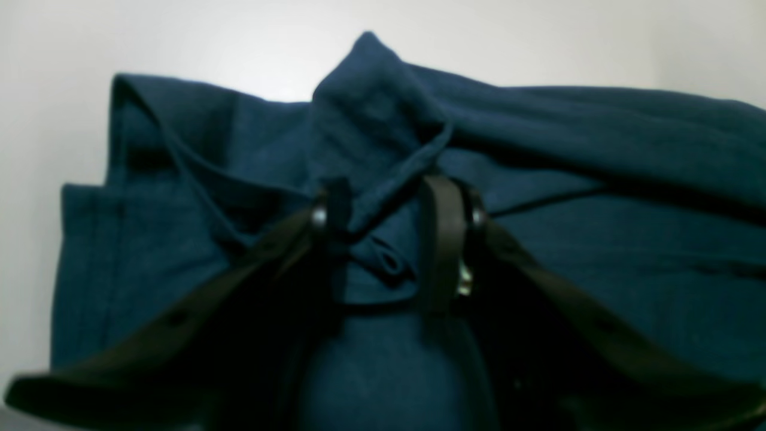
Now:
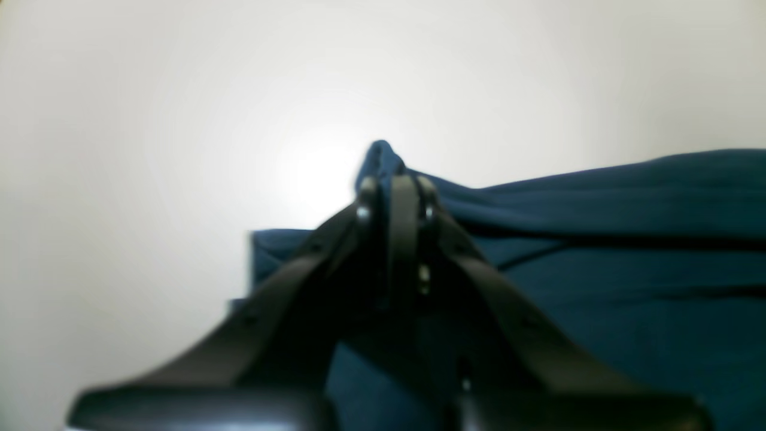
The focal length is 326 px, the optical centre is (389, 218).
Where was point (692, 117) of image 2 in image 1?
[755, 55]
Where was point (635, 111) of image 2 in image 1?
[702, 29]
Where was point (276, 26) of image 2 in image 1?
out of view
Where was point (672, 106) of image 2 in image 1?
[740, 35]
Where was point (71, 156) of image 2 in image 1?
out of view
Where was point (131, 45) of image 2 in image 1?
out of view
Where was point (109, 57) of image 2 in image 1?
out of view
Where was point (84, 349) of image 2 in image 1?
out of view
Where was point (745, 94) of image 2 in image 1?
out of view
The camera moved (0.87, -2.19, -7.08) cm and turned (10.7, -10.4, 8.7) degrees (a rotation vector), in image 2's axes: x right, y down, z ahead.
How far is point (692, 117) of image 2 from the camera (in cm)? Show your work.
Same point in image 1: (755, 55)
Lens distortion: too large to triangulate
Depth by eye ≈ 22.6 cm
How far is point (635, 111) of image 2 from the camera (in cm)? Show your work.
Same point in image 1: (702, 29)
Lens distortion: too large to triangulate
Depth by eye ≈ 22.8 cm
